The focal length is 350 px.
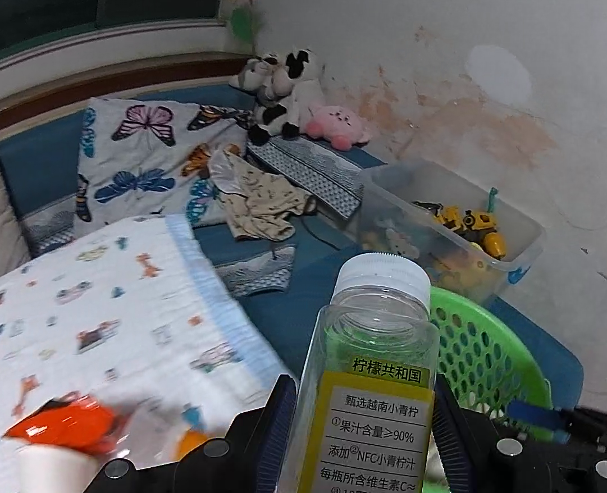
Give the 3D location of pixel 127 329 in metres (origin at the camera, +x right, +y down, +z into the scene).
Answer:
(-0.192, 0.081, 0.328)

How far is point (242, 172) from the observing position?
3.594 feet

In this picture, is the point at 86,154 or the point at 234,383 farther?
the point at 86,154

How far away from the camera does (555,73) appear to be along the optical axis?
1.985ft

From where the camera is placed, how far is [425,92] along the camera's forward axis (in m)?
0.933

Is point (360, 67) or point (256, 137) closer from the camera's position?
point (360, 67)

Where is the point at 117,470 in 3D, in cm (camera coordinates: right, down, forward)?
(-5.0, 5.2, 6.4)

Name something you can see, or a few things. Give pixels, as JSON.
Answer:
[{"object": "orange-red wrapper", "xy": [63, 425]}, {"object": "clear empty bottle", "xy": [372, 341]}]

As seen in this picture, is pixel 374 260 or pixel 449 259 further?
pixel 449 259

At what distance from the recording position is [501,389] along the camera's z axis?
0.359m

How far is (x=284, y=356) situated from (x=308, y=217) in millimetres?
556

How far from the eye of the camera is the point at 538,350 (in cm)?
72.2

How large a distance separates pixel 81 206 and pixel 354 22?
1.080 metres

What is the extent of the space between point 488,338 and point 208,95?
1.213 m

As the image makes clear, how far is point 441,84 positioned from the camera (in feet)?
2.892

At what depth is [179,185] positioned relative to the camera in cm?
102.0

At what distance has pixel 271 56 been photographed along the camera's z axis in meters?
1.313

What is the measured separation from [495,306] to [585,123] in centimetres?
56.8
